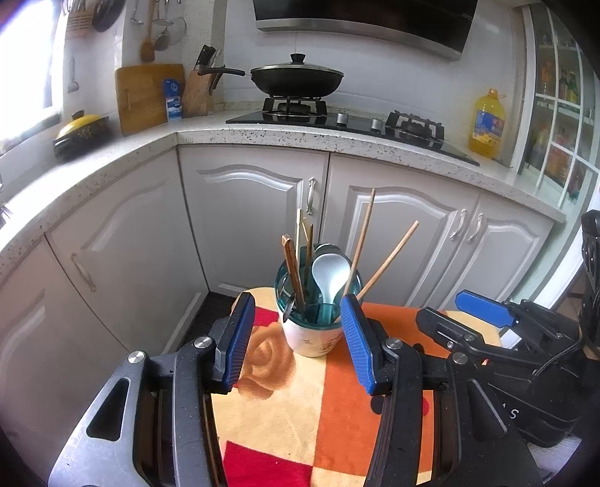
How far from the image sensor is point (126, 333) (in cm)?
47.6

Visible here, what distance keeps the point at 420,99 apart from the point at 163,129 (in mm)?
1063

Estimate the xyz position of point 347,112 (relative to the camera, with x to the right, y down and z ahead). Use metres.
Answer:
(0.234, -0.607, 0.913)

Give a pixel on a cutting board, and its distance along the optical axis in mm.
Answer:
(144,96), 601 mm

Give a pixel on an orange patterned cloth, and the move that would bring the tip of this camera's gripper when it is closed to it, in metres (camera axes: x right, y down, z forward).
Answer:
(319, 408), offset (0.033, 0.203, 0.143)

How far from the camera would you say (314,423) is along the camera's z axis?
0.839ft

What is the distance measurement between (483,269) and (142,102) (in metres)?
1.41

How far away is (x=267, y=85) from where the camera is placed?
613 mm

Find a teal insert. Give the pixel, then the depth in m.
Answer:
(322,314), 0.324 m

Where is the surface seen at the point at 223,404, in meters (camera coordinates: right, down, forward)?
(-0.107, 0.233, 0.268)

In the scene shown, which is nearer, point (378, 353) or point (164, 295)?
point (378, 353)

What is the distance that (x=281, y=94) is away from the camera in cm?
64.7

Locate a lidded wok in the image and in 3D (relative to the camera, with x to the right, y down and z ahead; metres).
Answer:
(296, 77), at (0.001, -0.504, 0.561)

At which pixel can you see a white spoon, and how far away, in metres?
(330, 270), 0.331 metres

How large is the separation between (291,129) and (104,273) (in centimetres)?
57.0

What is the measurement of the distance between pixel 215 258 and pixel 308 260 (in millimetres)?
611

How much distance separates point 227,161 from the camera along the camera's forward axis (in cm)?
59.3

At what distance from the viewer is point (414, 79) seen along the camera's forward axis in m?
0.74

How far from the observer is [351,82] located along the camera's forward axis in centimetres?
83.2

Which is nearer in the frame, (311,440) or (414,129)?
(311,440)

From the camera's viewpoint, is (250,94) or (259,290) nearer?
(259,290)

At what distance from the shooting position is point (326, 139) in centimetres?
49.1
